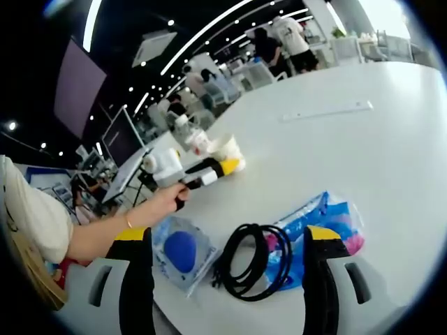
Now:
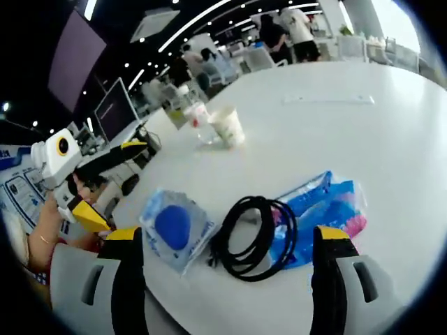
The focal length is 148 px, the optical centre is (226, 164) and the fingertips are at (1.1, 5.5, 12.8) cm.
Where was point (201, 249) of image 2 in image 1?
[205, 272]
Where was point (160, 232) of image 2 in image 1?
[169, 256]
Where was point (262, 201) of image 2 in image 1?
[256, 228]
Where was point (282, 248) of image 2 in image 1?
[277, 270]
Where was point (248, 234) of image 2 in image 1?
[247, 258]
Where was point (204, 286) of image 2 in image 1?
[208, 305]
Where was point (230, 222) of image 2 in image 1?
[231, 248]
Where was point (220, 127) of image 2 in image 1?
[219, 156]
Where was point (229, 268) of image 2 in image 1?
[230, 289]
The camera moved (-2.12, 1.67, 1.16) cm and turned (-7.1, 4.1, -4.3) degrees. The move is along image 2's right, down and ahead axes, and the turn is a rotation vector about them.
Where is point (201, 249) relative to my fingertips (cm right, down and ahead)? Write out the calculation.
Match in image 1: (205, 272)
Lens distortion: too large to triangulate
Estimated depth ≈ 17.0 cm
Right of the camera ≈ -3.3 cm
Down from the camera ≈ 11.2 cm
Offset = (right, down, depth) − fingertips = (-3.3, 11.2, 17.0) − (1.1, 5.5, 12.8) = (-4.4, 5.7, 4.2) cm
Between the fingers? no
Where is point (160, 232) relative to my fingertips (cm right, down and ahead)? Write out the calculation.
Match in image 1: (169, 256)
Lens distortion: too large to triangulate
Estimated depth ≈ 24.1 cm
Right of the camera ≈ -12.5 cm
Down from the camera ≈ 13.0 cm
Offset = (right, down, depth) − fingertips = (-12.5, 13.0, 24.1) − (1.1, 5.5, 12.8) = (-13.6, 7.5, 11.3) cm
Between the fingers? no
